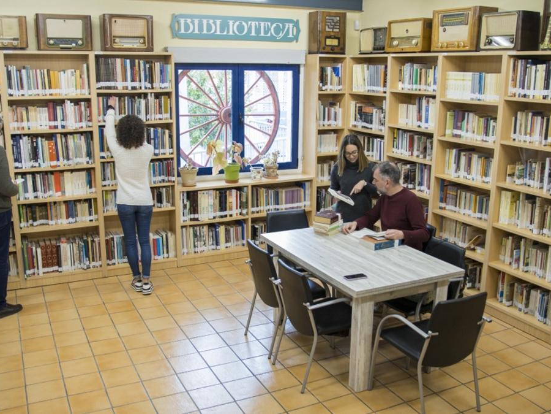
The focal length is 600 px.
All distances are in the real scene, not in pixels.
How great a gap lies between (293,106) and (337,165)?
188 centimetres

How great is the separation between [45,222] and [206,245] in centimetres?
174

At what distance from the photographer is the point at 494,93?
523 cm

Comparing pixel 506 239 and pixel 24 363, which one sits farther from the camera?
pixel 506 239

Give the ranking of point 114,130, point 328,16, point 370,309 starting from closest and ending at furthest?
point 370,309 < point 114,130 < point 328,16

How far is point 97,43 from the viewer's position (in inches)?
241

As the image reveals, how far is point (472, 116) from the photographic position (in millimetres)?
5522

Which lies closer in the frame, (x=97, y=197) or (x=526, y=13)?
(x=526, y=13)

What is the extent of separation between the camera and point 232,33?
6.76 meters

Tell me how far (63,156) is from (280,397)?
3410mm

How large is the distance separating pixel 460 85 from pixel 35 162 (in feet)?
13.6

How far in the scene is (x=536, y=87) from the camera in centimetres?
486

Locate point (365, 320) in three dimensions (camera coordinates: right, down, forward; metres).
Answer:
(0.60, 0.75, 3.97)

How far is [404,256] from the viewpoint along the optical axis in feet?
14.7

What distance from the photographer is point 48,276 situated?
6.08 metres

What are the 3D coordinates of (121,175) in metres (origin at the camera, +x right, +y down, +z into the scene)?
(-1.46, -0.30, 5.65)

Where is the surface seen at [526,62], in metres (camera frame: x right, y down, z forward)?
(2.08, -1.19, 4.94)

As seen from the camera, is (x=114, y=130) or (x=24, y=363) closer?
(x=24, y=363)

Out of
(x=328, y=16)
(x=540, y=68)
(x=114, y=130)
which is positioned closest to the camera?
(x=540, y=68)

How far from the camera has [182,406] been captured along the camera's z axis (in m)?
3.97

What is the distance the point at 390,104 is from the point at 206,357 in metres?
3.44

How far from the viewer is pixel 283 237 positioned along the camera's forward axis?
16.2 feet

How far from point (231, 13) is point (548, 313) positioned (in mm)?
4486
